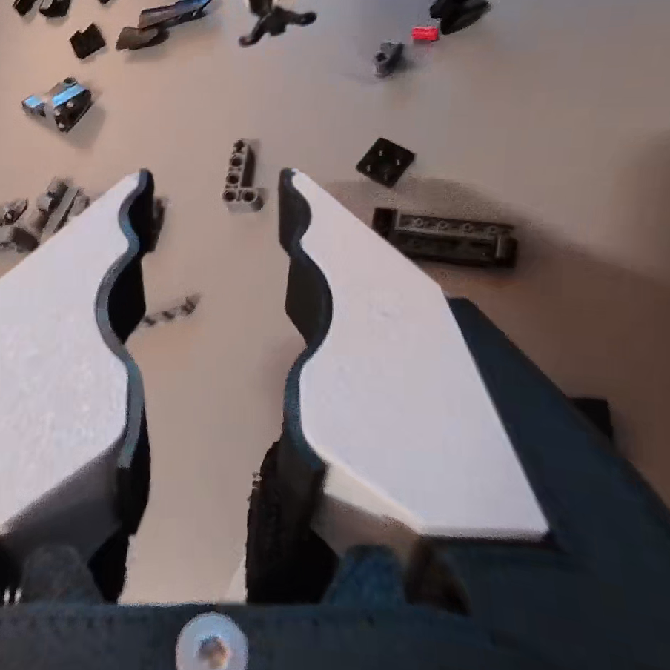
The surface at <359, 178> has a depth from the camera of 0.235 metres.
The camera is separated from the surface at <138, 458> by 0.073 metres.
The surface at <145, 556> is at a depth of 0.206 metres.
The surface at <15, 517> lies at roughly 0.061 metres from the camera.
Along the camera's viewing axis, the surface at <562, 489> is 0.076 metres out.
